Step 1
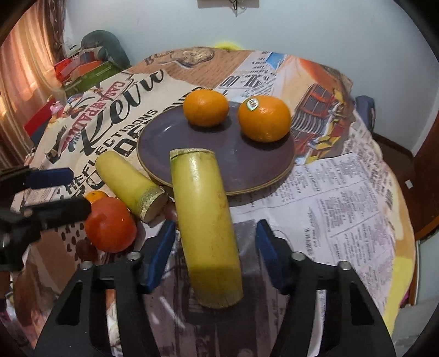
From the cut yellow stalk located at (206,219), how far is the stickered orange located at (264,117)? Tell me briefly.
About 131 mm apart.
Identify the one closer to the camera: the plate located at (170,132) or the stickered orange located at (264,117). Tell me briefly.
The stickered orange, by the look of it.
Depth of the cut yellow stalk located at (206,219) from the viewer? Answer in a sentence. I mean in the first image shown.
I'd say 101 mm.
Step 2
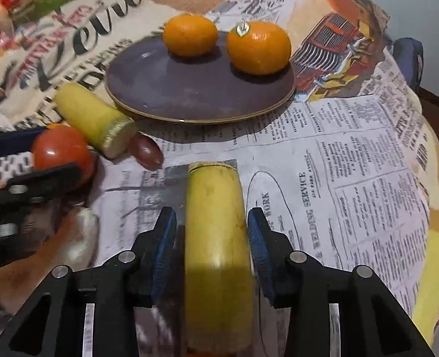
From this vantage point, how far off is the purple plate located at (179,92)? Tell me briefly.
Around 198 mm.
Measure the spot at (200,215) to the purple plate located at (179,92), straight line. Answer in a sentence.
The distance is about 132 mm.
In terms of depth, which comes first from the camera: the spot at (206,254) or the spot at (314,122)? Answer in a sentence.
Pretty sure it's the spot at (206,254).
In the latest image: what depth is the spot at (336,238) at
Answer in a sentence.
It's 137 mm away.
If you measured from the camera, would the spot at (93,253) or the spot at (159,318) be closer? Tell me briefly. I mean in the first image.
The spot at (159,318).
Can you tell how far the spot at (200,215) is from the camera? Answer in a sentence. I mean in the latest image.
The depth is 113 mm.
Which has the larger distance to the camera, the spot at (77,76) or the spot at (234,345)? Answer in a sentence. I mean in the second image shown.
The spot at (77,76), it's more distant.
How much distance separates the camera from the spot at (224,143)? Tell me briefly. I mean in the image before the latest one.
About 206 mm.
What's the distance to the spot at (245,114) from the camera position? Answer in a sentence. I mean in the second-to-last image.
The depth is 180 mm.
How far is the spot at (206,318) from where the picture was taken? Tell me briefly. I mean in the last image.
About 87 mm.
